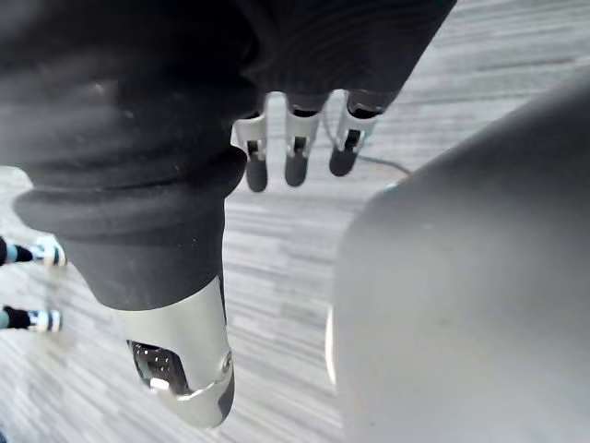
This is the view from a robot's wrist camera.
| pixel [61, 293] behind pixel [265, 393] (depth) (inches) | 19.5 |
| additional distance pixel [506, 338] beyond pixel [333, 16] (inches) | 3.7 |
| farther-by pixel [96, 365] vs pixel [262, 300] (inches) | 11.9 |
